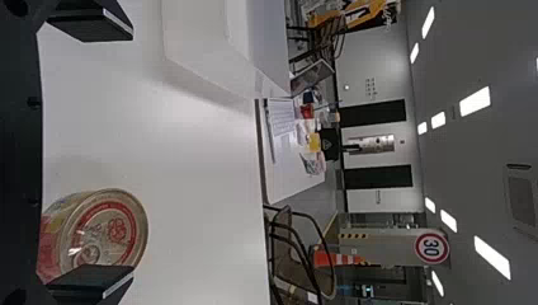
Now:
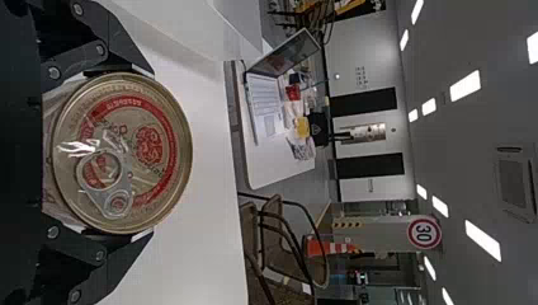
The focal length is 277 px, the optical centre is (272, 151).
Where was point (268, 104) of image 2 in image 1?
[285, 124]
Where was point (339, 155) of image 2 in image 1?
[347, 166]
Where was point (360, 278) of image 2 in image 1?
[366, 291]
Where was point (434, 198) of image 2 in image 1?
[443, 212]
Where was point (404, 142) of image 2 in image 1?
[413, 155]
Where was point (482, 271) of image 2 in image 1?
[491, 289]
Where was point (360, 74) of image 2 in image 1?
[370, 85]
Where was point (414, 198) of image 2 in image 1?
[422, 211]
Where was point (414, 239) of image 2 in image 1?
[421, 253]
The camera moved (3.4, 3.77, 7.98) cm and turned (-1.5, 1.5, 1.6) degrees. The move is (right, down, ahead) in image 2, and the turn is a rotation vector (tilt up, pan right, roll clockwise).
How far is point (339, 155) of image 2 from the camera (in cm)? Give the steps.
In image 1: (347, 166)
Lens distortion: small
Corrected for the turn = (347, 166) rotated by (1.5, -1.5, -1.6) degrees = (339, 157)
Shift in y = 157 - 155 = 2 px, too small to triangulate
Estimated depth ≈ 785.4 cm
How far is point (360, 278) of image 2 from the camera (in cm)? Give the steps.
In image 1: (366, 291)
Lens distortion: small
Corrected for the turn = (366, 291) rotated by (1.5, -1.5, -1.6) degrees = (361, 278)
Shift in x = 361 - 360 = 1 px, too small to triangulate
Estimated depth ≈ 752.4 cm
